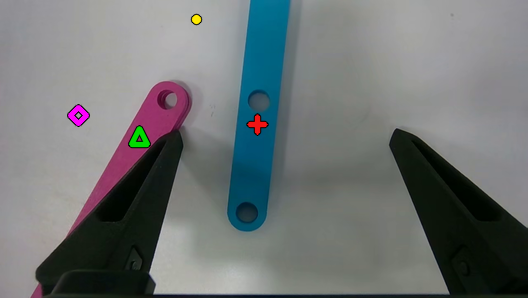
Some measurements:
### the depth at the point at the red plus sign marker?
12.1 cm

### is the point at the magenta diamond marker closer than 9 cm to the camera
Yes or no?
no

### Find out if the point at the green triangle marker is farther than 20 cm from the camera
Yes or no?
no

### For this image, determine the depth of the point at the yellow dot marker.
12.8 cm

